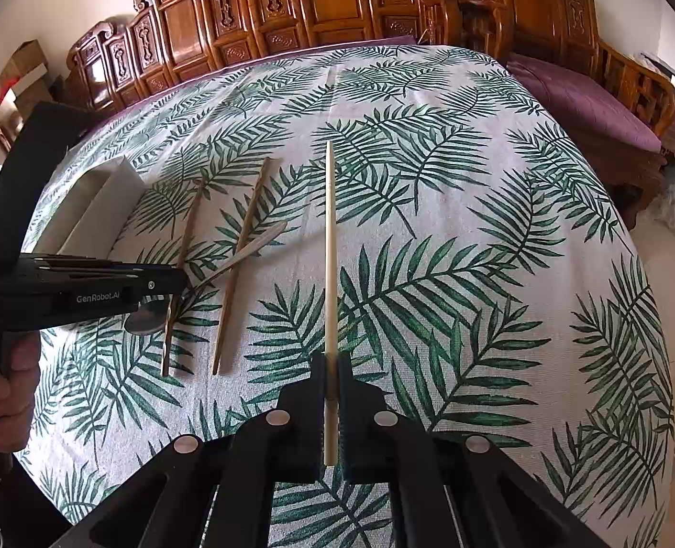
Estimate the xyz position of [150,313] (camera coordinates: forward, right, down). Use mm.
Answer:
(185, -138, 28)

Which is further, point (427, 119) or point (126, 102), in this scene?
point (126, 102)

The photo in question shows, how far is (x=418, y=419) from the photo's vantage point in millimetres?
132

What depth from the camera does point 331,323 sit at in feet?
0.43

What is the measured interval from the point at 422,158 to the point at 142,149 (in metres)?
0.43

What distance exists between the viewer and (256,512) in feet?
0.14

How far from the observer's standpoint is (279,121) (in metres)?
0.32

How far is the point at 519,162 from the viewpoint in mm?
226

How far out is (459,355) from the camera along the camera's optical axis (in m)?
0.15

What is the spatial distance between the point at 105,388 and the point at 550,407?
11.96 inches

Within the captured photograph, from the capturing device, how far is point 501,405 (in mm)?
127

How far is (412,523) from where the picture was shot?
4.2 centimetres

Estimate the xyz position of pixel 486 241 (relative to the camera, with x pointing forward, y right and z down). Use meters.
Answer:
(0.184, 0.102, -0.024)

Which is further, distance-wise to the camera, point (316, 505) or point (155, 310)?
point (155, 310)

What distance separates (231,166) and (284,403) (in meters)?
0.27

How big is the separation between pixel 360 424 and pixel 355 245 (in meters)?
0.14

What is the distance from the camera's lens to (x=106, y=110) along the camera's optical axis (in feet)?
3.75

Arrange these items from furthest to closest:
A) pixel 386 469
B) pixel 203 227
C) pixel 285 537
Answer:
pixel 203 227 → pixel 285 537 → pixel 386 469

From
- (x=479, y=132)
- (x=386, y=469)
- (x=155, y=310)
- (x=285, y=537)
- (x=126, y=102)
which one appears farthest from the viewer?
(x=126, y=102)

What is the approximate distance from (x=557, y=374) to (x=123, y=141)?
0.73 metres

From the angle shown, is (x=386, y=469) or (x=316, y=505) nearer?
(x=386, y=469)

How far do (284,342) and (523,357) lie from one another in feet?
0.46

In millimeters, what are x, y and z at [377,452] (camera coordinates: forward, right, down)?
(69, 11, 49)
